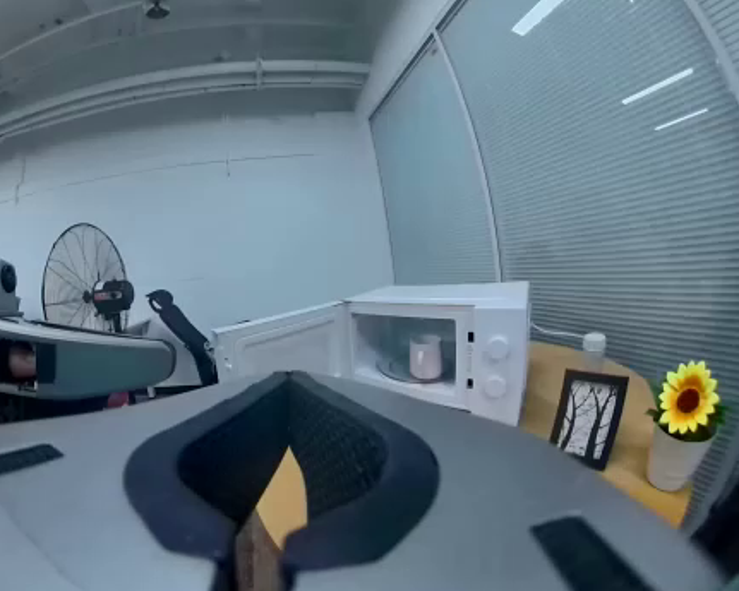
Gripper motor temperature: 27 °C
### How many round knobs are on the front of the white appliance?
There are two round knobs.

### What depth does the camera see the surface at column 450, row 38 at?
Approximately 1.07 m.

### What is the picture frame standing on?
A light wooden table

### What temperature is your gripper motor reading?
27 °C

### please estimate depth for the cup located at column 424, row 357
Roughly 0.65 m.

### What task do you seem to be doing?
Heating or retrieving a mug using the microwave

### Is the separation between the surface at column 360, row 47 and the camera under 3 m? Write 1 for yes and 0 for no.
1

